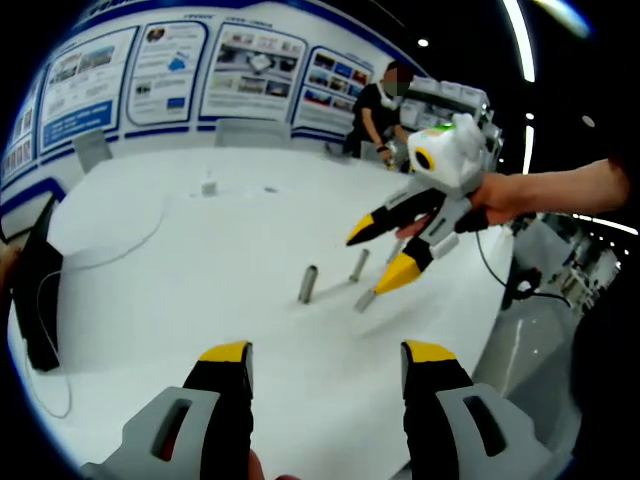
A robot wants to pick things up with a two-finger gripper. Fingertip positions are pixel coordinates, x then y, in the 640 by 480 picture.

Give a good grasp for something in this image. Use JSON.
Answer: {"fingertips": [[299, 275], [313, 300]]}

